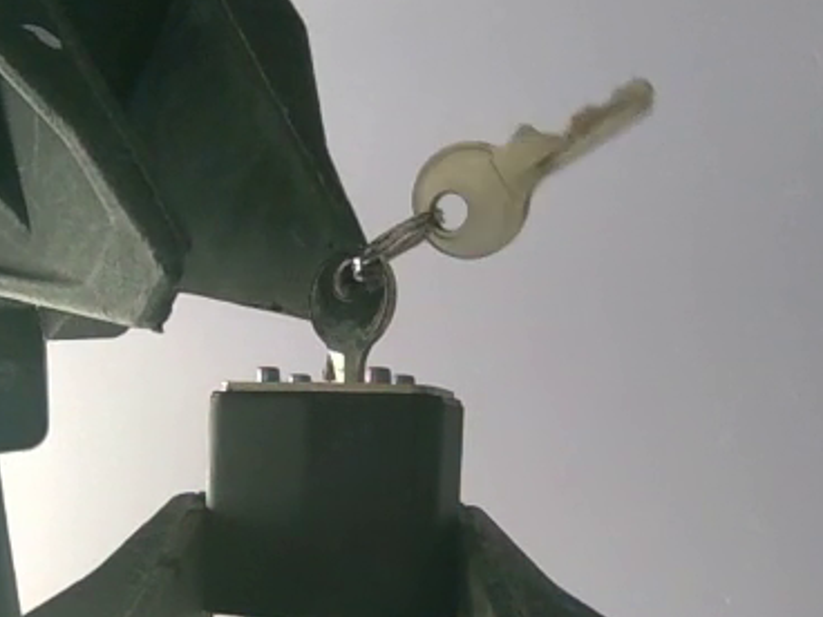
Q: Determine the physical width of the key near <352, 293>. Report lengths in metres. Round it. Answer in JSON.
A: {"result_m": 0.01}
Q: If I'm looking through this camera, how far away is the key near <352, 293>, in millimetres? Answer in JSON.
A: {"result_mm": 140}
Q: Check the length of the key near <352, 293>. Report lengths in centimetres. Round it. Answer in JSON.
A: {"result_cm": 2}
